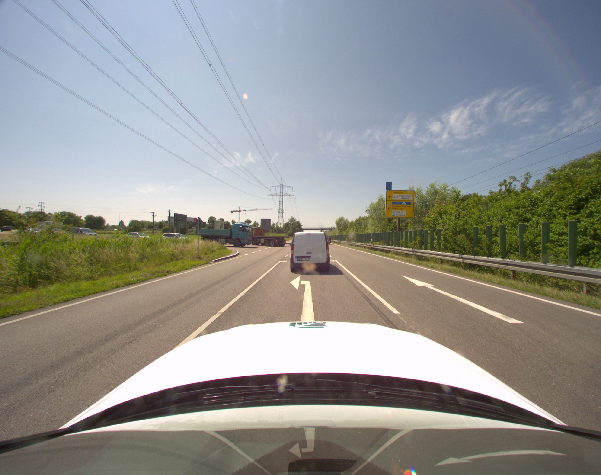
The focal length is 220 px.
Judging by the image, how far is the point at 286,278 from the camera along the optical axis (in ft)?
27.3

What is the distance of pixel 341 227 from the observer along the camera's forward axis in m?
63.6

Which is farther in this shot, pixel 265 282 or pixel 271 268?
pixel 271 268

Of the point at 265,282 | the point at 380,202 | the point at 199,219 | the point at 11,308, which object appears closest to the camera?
the point at 11,308

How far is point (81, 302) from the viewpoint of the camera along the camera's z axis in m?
5.36

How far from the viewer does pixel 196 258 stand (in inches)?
542

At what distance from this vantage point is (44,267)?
7597 mm

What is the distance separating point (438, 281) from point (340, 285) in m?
3.32

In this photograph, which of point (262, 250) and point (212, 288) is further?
point (262, 250)

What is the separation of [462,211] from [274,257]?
1319 centimetres

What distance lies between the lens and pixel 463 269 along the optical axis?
971 cm

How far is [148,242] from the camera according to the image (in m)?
14.1

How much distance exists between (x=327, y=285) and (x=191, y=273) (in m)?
6.22

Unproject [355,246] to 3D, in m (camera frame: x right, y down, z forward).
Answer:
(7.14, 1.41, 31.80)

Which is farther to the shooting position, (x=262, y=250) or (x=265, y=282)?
(x=262, y=250)

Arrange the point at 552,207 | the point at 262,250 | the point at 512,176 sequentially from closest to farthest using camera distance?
the point at 552,207
the point at 512,176
the point at 262,250

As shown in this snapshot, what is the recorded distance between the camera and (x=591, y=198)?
8.04 meters

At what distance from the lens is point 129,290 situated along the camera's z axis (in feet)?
21.7

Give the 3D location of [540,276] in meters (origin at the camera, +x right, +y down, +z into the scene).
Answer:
(6.98, 1.18, 6.66)

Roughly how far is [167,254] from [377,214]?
26514mm

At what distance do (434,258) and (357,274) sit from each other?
614cm

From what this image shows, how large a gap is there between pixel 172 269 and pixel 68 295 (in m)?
4.30

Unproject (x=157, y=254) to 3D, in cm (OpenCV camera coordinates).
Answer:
(-845, 101, 1293)
